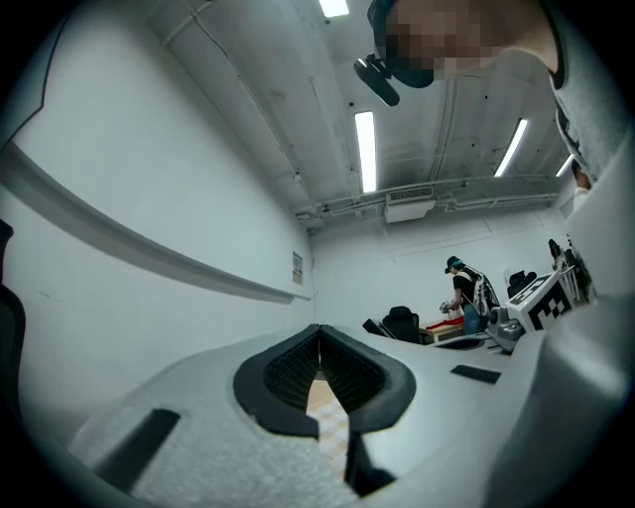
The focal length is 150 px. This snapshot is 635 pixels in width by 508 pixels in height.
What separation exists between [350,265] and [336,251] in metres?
0.436

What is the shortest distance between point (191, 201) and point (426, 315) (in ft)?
11.892

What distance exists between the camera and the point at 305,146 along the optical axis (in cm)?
189.6

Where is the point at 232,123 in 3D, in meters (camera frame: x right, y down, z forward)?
(-0.999, -1.515, 1.297)

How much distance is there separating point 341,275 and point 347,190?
169.7cm

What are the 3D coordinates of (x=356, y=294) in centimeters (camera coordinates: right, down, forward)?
(76.2, 82.7, 279.0)

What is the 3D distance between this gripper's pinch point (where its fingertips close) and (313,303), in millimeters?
3007

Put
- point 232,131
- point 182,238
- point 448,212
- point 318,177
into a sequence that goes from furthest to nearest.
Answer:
1. point 448,212
2. point 318,177
3. point 232,131
4. point 182,238

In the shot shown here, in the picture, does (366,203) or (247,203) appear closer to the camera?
(247,203)

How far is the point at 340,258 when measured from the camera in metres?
3.135

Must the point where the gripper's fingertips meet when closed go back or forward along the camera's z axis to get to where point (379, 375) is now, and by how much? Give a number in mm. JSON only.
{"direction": "back", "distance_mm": 54}

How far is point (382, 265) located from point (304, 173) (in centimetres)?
225.6

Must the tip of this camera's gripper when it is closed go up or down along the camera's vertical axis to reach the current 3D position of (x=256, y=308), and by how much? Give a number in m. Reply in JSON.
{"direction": "down", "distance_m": 0.604}

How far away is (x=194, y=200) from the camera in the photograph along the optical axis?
37.12 inches

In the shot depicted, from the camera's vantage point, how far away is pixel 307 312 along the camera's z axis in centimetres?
269.6

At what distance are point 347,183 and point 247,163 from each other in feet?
5.531

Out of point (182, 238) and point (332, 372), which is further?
point (182, 238)

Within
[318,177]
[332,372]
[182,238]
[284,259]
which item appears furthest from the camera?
[318,177]

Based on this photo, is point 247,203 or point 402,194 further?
point 402,194

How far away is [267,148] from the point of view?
1689 millimetres

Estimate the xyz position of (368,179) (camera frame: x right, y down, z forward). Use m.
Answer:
(0.708, -1.007, 1.893)

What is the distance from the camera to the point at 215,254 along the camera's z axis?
1.090m

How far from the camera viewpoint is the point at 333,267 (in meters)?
3.114

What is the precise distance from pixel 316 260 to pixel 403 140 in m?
2.778

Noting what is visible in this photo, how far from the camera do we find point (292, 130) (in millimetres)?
1660

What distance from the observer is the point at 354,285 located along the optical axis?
286.2 cm

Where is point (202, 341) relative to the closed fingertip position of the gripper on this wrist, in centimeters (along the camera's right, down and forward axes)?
(-91.1, 66.0, 79.3)
